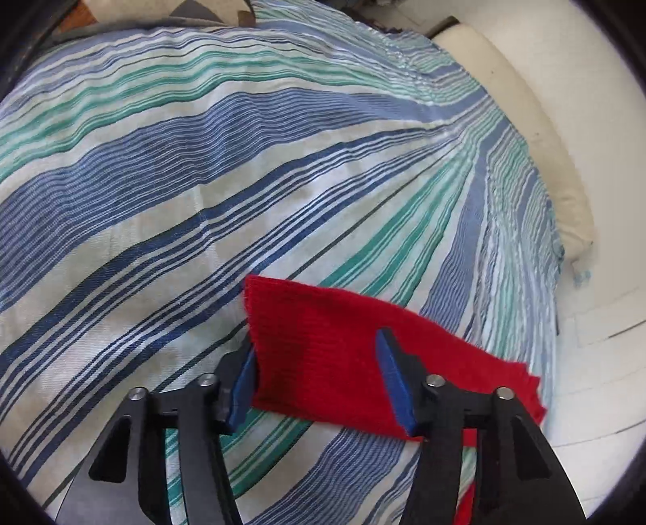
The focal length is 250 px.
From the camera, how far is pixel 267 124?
0.145m

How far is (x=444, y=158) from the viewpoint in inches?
13.39

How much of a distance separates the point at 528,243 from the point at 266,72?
1095mm

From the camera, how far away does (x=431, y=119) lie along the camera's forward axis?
1.357 feet

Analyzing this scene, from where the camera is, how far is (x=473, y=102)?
838mm

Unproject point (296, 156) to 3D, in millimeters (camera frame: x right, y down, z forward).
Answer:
(-15, -72, 150)

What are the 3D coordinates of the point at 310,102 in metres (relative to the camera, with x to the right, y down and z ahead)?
(-0.008, -0.138, 0.175)

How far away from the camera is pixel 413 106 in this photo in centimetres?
36.2

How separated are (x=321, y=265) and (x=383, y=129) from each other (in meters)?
0.187

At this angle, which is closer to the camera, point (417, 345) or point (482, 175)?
point (417, 345)

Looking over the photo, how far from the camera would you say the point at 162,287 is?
0.293 ft

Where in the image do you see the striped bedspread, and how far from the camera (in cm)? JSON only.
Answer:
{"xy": [201, 181], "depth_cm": 11.4}

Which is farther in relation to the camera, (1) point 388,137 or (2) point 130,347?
(1) point 388,137

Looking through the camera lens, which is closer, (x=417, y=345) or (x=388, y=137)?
(x=417, y=345)

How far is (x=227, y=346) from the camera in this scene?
0.097 metres

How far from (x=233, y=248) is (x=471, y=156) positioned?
27.41 inches

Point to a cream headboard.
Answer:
(537, 133)

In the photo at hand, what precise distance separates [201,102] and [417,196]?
7.78 inches

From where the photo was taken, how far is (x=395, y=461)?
4.56 inches
